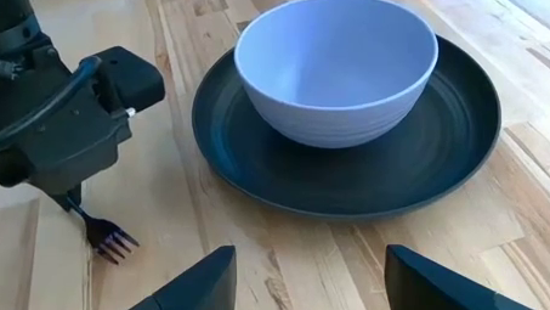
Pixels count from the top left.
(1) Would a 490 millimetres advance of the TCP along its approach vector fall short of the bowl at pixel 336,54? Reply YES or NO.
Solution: NO
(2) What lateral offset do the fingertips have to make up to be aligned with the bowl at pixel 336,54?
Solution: 4.2 centimetres right
